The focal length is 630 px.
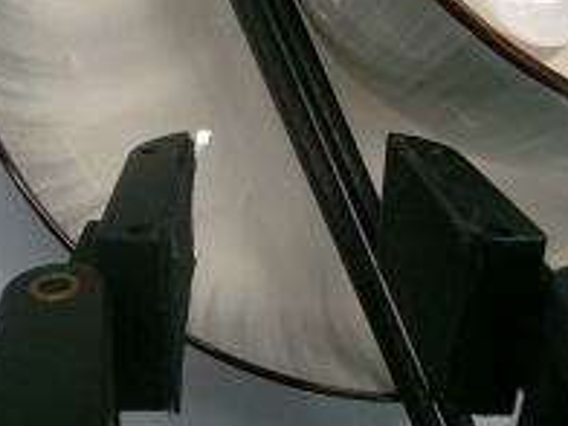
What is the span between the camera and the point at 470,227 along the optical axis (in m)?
0.076

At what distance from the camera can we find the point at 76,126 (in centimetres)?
12.8

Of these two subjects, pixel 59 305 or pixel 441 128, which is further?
pixel 441 128

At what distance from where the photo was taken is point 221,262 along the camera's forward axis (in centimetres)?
12.8

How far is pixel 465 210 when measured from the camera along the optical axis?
8.0 cm

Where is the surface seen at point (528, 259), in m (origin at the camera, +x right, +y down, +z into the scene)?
(0.028, 0.005, 0.076)

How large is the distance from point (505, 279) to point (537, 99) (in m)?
0.031

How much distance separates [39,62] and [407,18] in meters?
0.076

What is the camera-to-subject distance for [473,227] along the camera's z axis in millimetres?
76

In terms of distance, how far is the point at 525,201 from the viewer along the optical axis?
15.8cm

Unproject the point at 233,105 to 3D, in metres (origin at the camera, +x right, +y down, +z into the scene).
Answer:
(-0.012, -0.025, 0.147)

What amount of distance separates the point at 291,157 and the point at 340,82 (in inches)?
0.98

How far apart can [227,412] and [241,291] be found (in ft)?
0.103

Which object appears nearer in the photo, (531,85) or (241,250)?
(531,85)

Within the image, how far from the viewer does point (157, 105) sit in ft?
0.463

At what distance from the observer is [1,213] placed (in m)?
0.132

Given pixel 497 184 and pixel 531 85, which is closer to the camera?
pixel 531 85

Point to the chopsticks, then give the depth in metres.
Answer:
(294, 102), 0.103 metres
